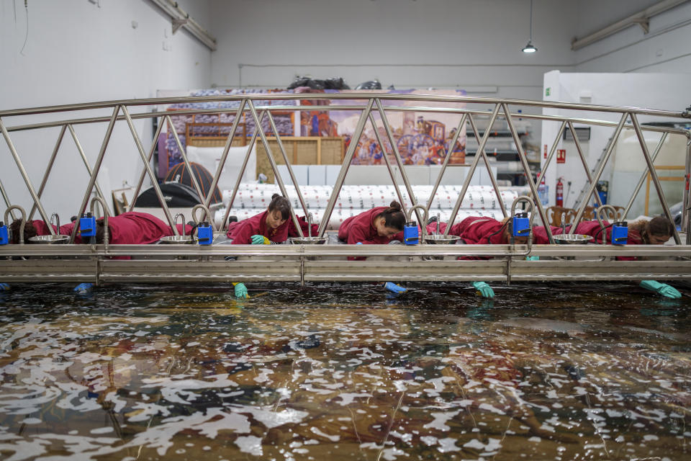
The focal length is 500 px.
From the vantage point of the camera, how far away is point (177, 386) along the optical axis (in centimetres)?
165

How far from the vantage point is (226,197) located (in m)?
5.77

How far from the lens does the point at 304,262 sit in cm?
263

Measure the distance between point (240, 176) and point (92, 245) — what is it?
903 millimetres

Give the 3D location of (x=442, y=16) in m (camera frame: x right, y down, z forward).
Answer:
(2.14, -4.73, 10.93)

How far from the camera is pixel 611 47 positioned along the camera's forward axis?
9688mm

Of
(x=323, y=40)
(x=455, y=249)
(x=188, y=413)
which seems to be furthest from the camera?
(x=323, y=40)

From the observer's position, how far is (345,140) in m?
8.05

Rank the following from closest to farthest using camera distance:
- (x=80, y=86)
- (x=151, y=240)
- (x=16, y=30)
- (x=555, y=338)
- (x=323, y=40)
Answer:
(x=555, y=338) → (x=151, y=240) → (x=16, y=30) → (x=80, y=86) → (x=323, y=40)

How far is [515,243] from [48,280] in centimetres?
256

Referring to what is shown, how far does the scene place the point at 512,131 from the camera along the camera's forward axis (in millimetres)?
2865

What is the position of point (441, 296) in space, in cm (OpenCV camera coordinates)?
(54, 37, 278)

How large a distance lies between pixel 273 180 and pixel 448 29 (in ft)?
21.3

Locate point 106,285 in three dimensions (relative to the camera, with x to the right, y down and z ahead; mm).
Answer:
(-1440, 332, 2988)

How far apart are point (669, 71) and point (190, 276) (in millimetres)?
8697

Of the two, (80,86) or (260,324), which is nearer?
(260,324)

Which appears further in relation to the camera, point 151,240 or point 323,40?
point 323,40

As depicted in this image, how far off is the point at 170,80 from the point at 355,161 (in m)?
3.50

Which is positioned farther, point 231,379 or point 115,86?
point 115,86

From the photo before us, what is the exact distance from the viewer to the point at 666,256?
2744mm

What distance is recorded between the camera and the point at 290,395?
160cm

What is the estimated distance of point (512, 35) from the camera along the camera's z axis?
1095 cm

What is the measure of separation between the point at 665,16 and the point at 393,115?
4.71 meters
